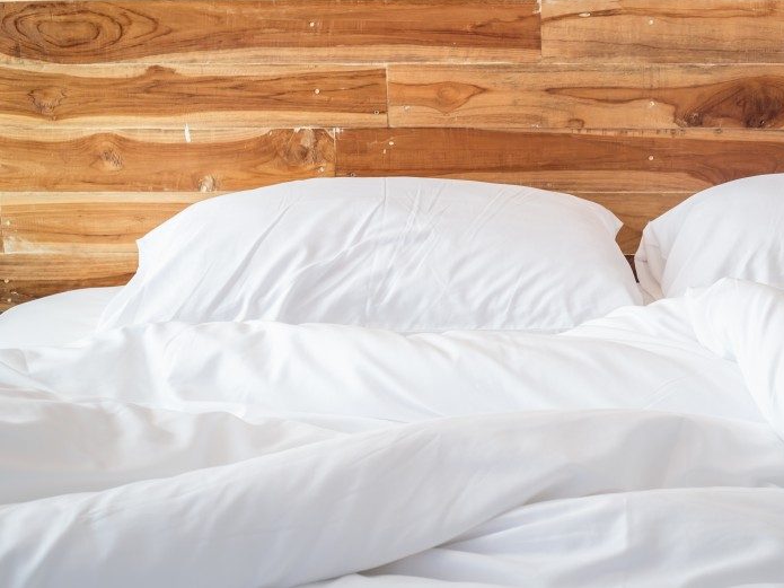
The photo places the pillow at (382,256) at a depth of 171 cm.
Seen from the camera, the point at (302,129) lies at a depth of 198 cm.
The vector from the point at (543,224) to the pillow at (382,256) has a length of 22 cm.
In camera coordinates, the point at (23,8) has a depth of 194 cm.
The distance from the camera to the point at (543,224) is 177 cm.
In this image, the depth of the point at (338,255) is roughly 170 cm.
